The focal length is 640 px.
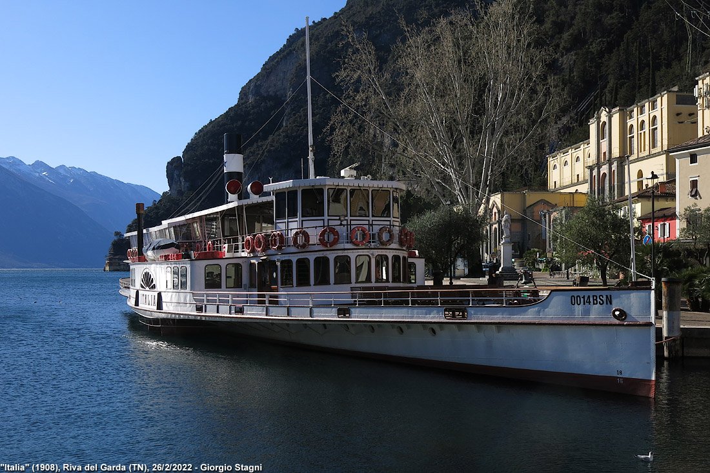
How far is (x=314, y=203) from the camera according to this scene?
915 inches

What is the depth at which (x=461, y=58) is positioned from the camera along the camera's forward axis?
4334cm

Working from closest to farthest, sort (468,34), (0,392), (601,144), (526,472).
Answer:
(526,472), (0,392), (468,34), (601,144)

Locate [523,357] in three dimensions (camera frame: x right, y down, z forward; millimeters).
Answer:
(4788, 3437, 18125)

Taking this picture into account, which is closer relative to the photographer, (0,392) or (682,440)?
(682,440)

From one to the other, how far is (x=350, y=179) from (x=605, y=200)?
3275 centimetres

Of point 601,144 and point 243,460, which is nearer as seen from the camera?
point 243,460

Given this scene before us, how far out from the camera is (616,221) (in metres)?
35.7

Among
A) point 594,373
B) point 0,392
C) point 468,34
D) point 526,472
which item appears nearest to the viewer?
point 526,472

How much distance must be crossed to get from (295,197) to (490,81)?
23.6 meters

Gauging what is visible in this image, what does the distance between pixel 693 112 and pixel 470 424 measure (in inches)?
2363

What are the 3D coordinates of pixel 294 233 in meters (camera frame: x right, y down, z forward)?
(-2.18, -0.09, 22.80)

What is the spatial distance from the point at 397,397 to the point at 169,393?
22.9ft

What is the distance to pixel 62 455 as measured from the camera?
1411 cm

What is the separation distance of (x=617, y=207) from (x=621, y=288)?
24672mm

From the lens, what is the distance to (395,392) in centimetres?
1828

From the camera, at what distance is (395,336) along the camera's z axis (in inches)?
818

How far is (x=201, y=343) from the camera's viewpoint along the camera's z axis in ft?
93.9

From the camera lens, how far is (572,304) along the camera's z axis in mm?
17359

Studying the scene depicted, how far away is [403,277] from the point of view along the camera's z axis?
23891mm

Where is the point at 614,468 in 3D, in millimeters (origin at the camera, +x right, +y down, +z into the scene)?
(5175, 4627, 12711)

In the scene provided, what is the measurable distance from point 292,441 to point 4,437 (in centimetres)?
720

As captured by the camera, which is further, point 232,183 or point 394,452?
point 232,183
